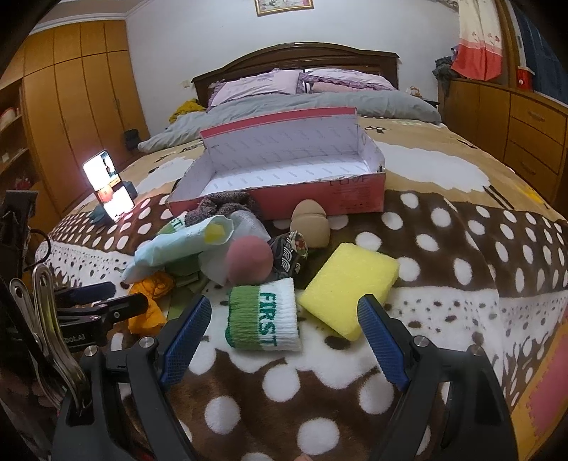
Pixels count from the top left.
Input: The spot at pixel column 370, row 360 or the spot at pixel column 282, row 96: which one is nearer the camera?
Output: Closer: the spot at pixel column 370, row 360
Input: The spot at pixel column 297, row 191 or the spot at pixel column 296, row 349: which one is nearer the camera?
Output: Closer: the spot at pixel column 296, row 349
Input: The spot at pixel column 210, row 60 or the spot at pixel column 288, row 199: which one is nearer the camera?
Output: Closer: the spot at pixel column 288, row 199
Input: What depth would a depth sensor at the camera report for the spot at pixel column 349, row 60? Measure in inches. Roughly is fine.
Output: 58 in or so.
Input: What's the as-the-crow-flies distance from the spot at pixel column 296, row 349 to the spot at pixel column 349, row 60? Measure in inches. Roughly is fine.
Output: I get 89 in.
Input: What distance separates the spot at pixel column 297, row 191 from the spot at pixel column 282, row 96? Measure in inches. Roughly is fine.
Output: About 42 in, straight-line.
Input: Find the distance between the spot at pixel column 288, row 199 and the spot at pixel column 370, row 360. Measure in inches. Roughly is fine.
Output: roughly 7 in
